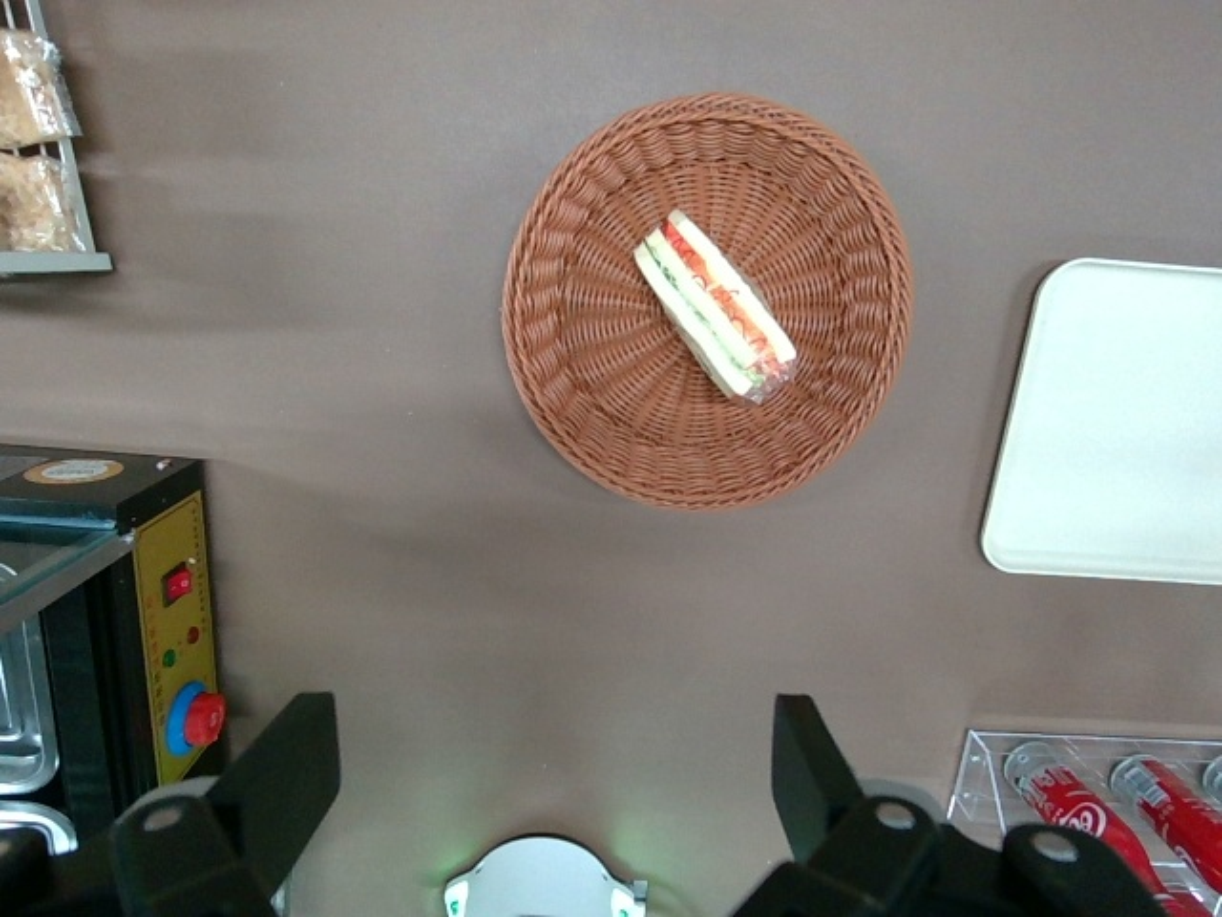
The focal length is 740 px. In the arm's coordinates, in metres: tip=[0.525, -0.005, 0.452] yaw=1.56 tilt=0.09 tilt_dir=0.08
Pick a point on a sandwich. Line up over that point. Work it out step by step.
Sandwich: pixel (718, 306)
Going straight down, the gripper lands at: (592, 394)
Offset right in the image ≈ 0.086 m
Offset up in the image ≈ 0.071 m
Image right, in the arm's axes = (cos(yaw), sin(yaw)) = (cos(1.56), sin(1.56)) = (0.011, 1.000)
Image up, in the arm's axes = (-sin(yaw), cos(yaw)) = (-1.000, 0.011)
Move = offset right × image right + offset up × image up = 0.086 × (0.011, 1.000) + 0.071 × (-1.000, 0.011) = (-0.070, 0.087) m
Goal = tip + move = (0.525, -0.005) + (-0.070, 0.087) = (0.455, 0.082) m
Length of the move = √((-0.070)² + 0.087²) = 0.112 m
Lined up already (within 0.02 m)? 0.112 ≥ 0.02, so no
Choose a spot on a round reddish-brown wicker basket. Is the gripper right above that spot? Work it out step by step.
Round reddish-brown wicker basket: pixel (573, 383)
Going straight down, the gripper lands at: (592, 394)
Offset right in the image ≈ -0.014 m
Offset up in the image ≈ 0.010 m
Image right, in the arm's axes = (cos(yaw), sin(yaw)) = (cos(1.56), sin(1.56)) = (0.011, 1.000)
Image up, in the arm's axes = (-sin(yaw), cos(yaw)) = (-1.000, 0.011)
Move = offset right × image right + offset up × image up = -0.014 × (0.011, 1.000) + 0.010 × (-1.000, 0.011) = (-0.010, -0.014) m
Goal = tip + move = (0.525, -0.005) + (-0.010, -0.014) = (0.515, -0.019) m
Length of the move = √((-0.010)² + (-0.014)²) = 0.017 m
Lined up (within 0.02 m)? 0.017 < 0.02, so yes
